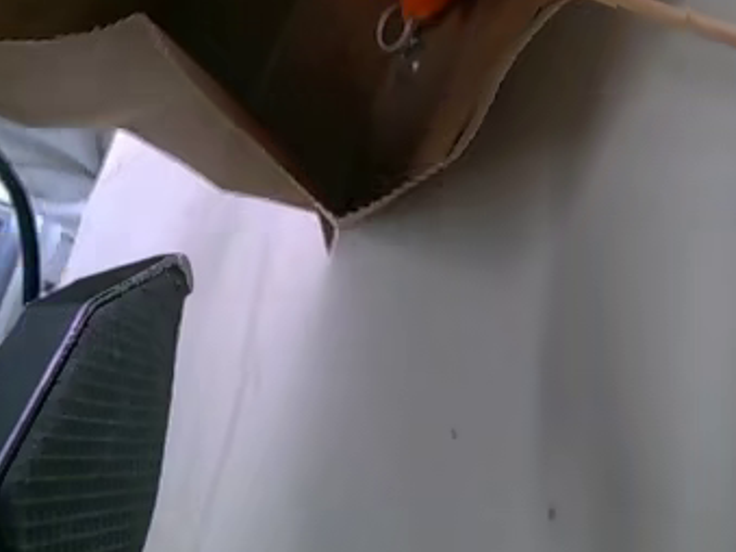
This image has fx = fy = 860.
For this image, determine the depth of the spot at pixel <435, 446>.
19.6 centimeters
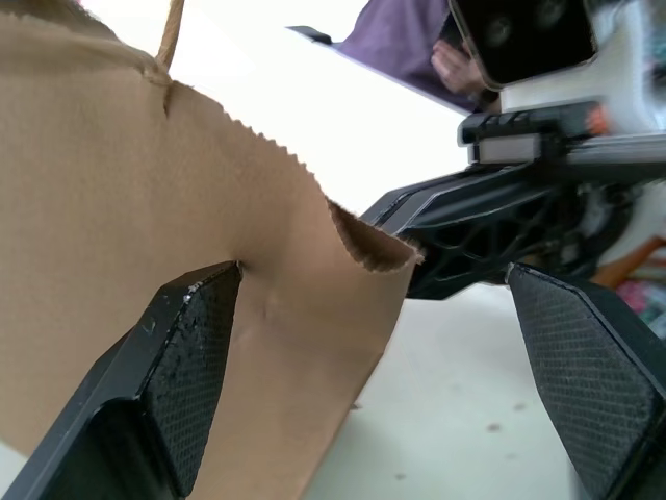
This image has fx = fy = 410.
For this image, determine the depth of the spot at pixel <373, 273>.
8.7 centimeters
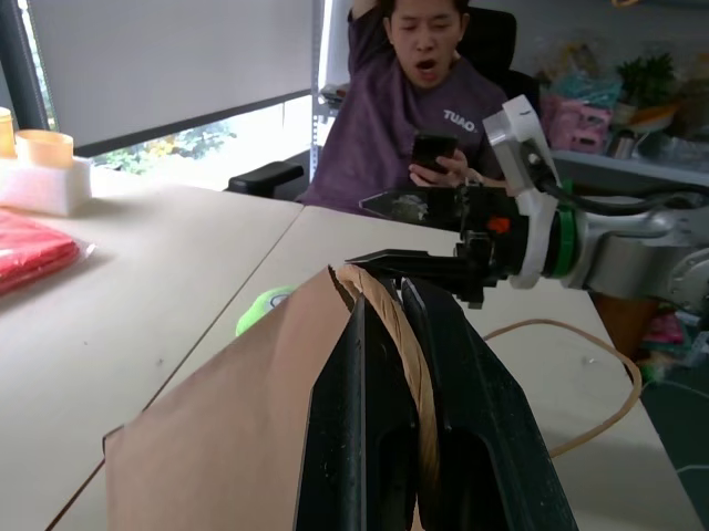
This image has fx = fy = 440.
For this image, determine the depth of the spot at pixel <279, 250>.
56.3 centimeters
